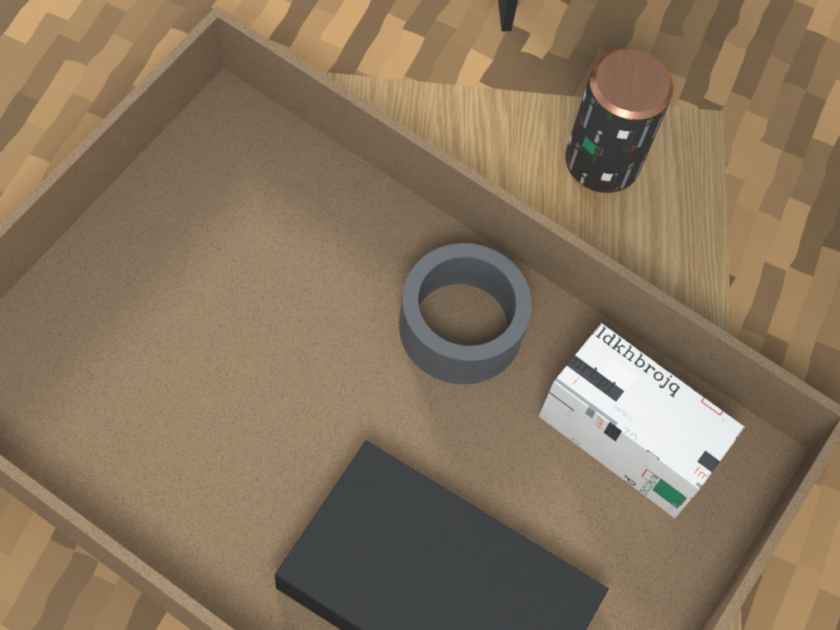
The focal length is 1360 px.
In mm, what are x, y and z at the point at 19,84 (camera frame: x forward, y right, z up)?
(1159, -342, 197)

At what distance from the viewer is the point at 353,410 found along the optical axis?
1.054 m

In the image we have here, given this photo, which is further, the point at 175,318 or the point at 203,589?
the point at 175,318

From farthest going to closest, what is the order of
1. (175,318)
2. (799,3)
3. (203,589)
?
(799,3) > (175,318) > (203,589)

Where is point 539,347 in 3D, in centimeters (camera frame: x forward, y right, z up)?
(108.8, 9.6, -2.6)

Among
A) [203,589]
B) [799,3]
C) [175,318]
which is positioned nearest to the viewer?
[203,589]

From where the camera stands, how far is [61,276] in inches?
42.64

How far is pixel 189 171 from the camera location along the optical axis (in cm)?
113.2

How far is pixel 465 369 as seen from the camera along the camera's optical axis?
41.04 inches

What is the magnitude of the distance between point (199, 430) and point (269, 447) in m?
0.055

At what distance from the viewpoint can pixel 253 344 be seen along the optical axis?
1071 mm

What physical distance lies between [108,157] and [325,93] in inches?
7.13

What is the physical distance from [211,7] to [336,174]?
0.204 m

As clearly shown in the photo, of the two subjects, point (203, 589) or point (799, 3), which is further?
point (799, 3)

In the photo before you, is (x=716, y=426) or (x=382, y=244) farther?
(x=382, y=244)

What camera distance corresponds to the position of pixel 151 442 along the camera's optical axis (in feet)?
3.381

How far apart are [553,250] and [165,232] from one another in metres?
0.315

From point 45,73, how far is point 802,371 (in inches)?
26.87

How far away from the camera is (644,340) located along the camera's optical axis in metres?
1.095

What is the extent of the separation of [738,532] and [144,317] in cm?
49.0

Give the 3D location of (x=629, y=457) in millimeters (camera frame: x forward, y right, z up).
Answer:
(1008, 155, -105)

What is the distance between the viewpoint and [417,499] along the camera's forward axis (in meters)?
0.983

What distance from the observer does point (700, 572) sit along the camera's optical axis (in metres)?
1.020
